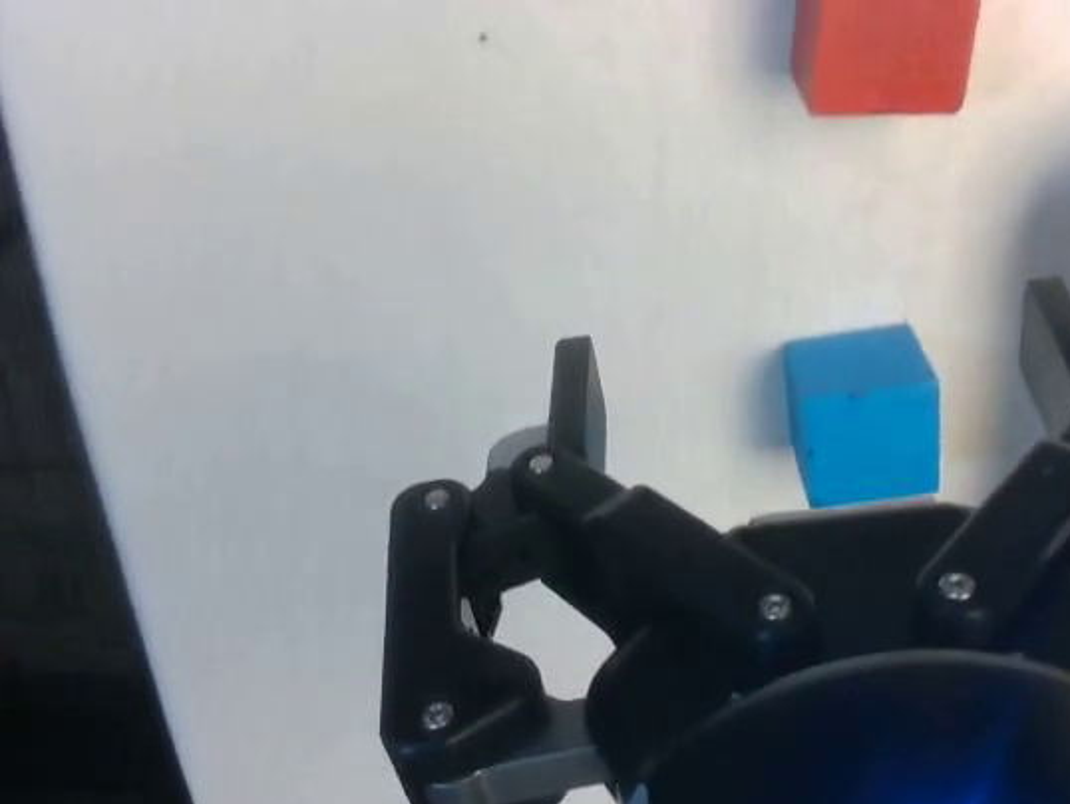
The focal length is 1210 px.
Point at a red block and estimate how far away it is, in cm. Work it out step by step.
Pixel: (864, 54)
Endpoints: (794, 57), (969, 57)
Size in the image = 969 − 794 = 175 px
Actual size ≈ 5.5 cm
Depth = focal length × actual size ÷ size in the image = 1210 × 5.5 ÷ 175 = 38.0 cm
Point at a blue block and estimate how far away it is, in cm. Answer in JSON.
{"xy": [864, 397], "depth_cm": 43.5}
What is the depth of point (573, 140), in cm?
43.1
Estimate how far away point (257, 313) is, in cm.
46.6
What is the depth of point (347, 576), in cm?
53.5
